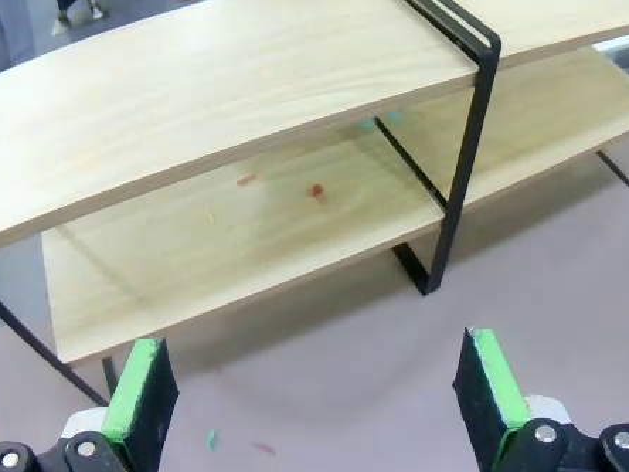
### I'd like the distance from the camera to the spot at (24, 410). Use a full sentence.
The camera's distance to the spot at (24, 410) comes out to 55.1 centimetres.

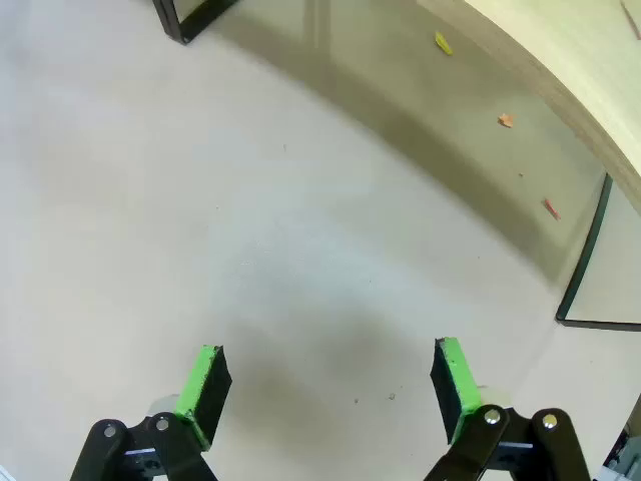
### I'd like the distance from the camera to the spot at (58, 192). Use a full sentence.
The camera's distance to the spot at (58, 192) comes out to 23.0 centimetres.

